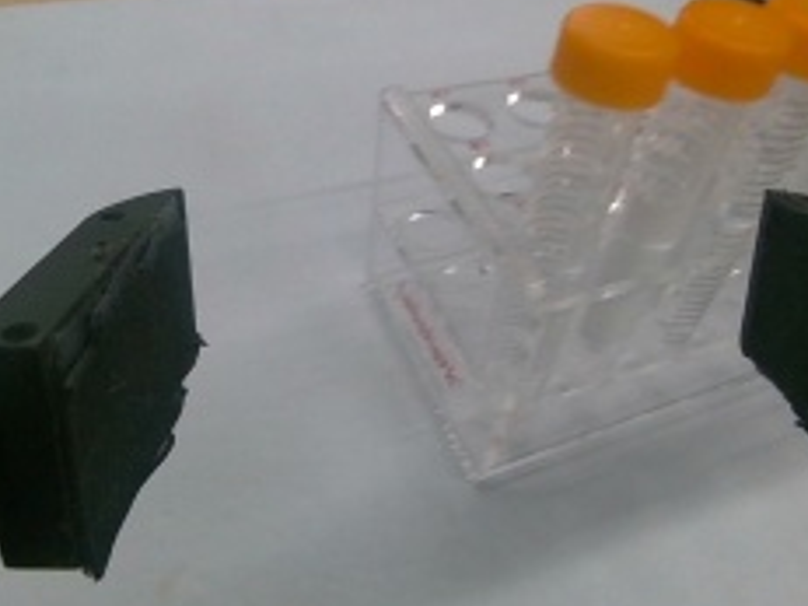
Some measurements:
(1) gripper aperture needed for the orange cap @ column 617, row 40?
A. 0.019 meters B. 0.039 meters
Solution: A.
